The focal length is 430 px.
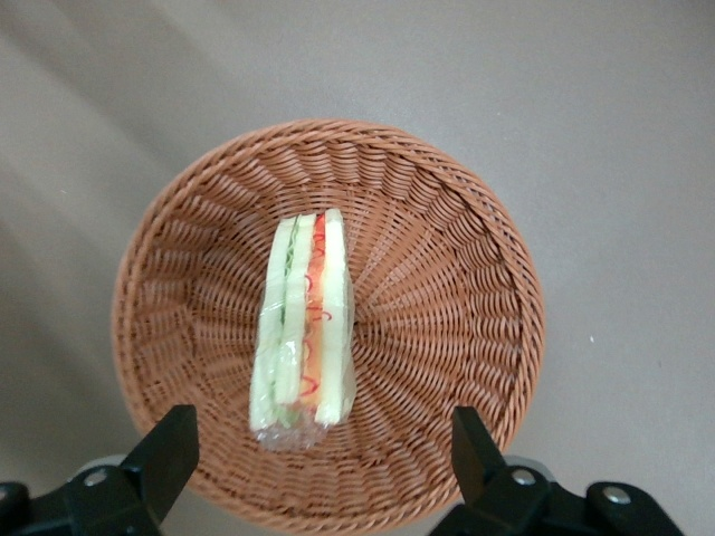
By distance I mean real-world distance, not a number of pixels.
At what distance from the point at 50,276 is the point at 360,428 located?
10.77 inches

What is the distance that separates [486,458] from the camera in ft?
0.374

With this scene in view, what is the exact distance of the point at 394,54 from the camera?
0.318m

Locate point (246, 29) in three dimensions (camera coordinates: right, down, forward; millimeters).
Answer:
(-83, -179, 315)

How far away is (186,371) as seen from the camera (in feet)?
1.085

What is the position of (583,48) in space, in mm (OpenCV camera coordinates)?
(165, -166, 317)

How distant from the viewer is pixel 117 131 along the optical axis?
32.5cm

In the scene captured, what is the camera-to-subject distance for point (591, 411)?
361mm

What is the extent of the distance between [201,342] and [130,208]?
0.386 feet

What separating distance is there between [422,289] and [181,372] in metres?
0.193

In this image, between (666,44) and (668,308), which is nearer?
(666,44)

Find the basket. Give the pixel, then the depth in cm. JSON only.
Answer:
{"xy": [470, 280], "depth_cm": 32.9}

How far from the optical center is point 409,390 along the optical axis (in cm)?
34.1

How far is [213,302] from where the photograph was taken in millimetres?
333

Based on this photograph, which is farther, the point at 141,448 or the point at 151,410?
the point at 151,410

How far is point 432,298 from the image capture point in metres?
0.330

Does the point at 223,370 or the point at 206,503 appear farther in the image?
the point at 206,503

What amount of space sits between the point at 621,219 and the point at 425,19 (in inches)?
8.41

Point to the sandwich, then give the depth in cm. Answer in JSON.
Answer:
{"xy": [302, 322], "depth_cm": 24.9}
